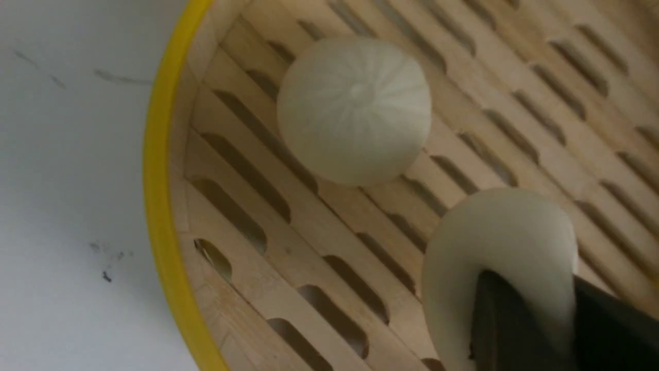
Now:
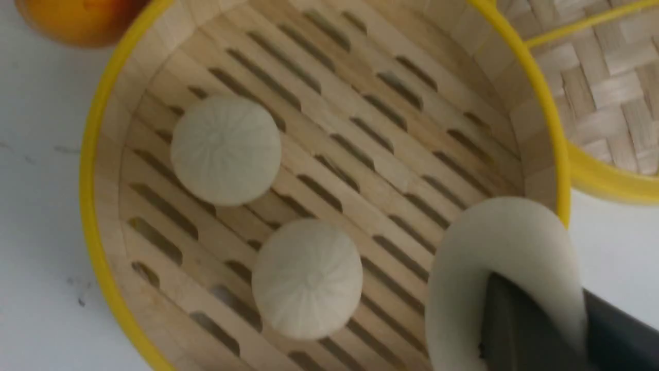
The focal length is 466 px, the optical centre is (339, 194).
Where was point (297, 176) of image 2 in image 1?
[432, 157]
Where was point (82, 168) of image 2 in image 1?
[155, 95]
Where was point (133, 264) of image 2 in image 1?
[195, 241]
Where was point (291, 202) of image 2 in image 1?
[420, 190]
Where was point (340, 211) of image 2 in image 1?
hidden
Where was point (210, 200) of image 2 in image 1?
[330, 173]
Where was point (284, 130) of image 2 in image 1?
hidden
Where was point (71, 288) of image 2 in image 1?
[96, 262]
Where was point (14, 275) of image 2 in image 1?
[17, 233]
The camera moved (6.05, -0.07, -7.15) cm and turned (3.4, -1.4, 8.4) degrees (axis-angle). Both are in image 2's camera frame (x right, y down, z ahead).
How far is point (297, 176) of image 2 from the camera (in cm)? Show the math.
In image 1: (432, 157)
Lens distortion: small
Without the rotation = (432, 157) rotated by (-3.4, 1.4, -8.4) degrees = (439, 170)
Disparity in x = 439 - 297 = 142 px
Pixels from centre = 439 - 339 = 100 px
Depth = (focal length · move right - pixels from centre · move ahead) / disparity = (466 · 6.05 - 100 · (-7.15)) / 142 = (2819.3 - (-715)) / 142 = 3534.3 / 142 = 24.9 cm
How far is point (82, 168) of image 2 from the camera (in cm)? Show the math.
In image 1: (155, 95)
Lens distortion: small
Without the rotation = (155, 95) rotated by (-3.4, 1.4, -8.4) degrees = (159, 151)
Disparity in x = 159 - 82 = 77 px
Pixels from centre = 159 - 339 = -180 px
Depth = (focal length · move right - pixels from centre · move ahead) / disparity = (466 · 6.05 - (-180) · (-7.15)) / 77 = (2819.3 - 1287) / 77 = 1532.3 / 77 = 19.9 cm
